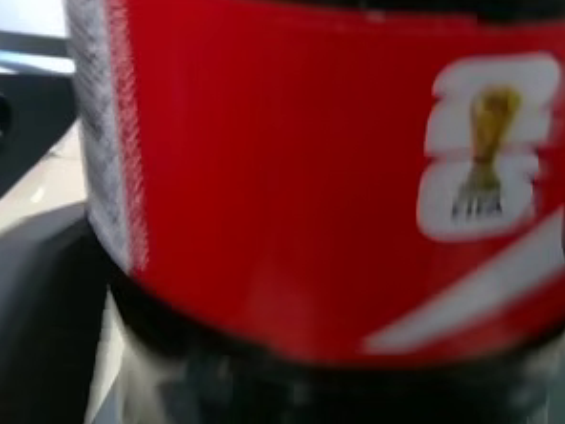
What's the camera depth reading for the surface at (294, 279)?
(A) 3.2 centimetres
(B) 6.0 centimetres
B
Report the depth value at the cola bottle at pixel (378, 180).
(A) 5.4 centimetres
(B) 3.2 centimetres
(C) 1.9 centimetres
A
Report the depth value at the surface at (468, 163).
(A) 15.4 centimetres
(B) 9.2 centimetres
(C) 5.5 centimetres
C
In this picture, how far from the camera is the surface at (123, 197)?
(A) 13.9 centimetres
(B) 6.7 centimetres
B
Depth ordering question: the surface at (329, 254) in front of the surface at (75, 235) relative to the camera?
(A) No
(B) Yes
B
